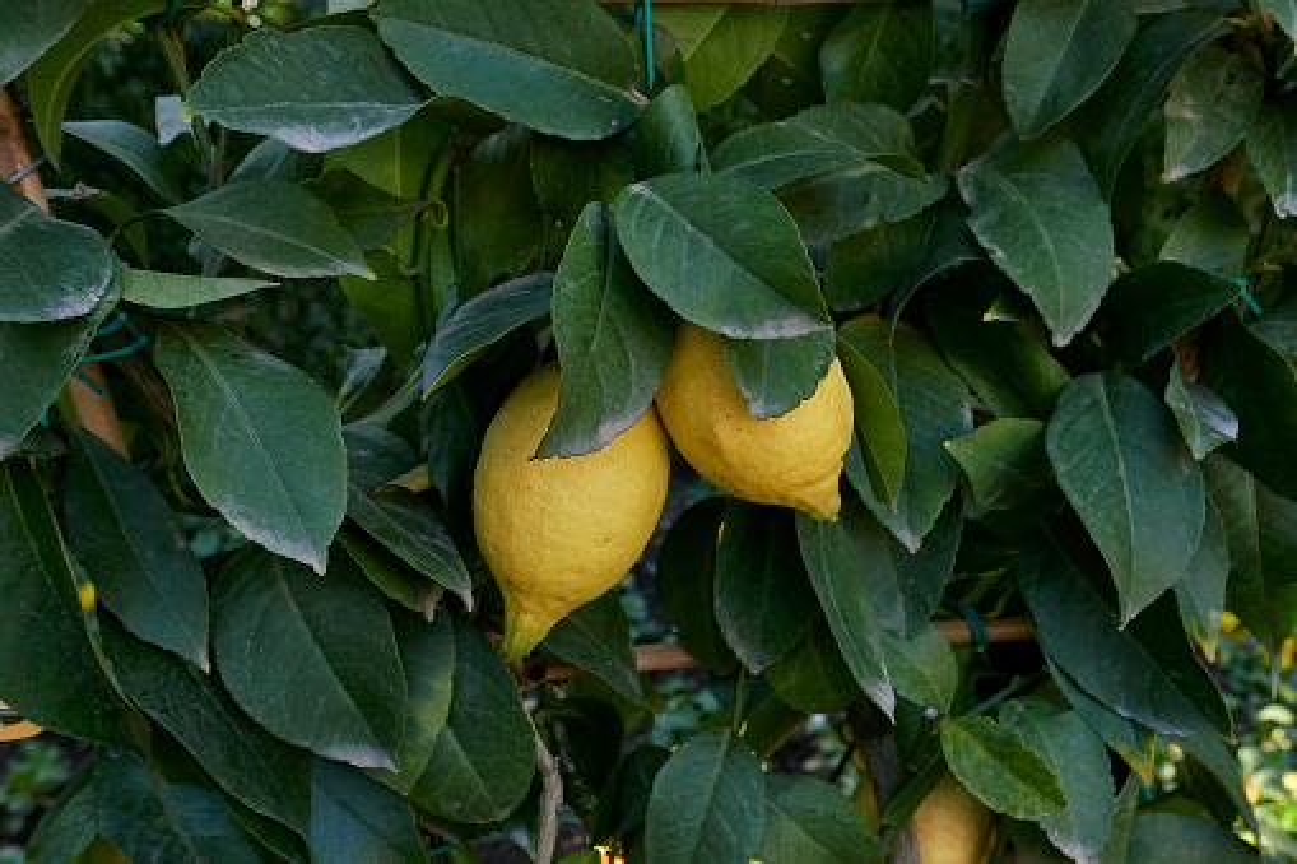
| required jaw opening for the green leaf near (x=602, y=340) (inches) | 1.4 |
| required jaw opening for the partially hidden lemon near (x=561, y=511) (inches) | 2.3 |
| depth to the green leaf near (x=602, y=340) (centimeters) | 49.0 |
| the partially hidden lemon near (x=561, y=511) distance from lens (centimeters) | 52.3 |
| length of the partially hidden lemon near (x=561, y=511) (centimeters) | 9.5 |
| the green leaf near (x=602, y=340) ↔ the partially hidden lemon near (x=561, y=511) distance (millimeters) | 64 |
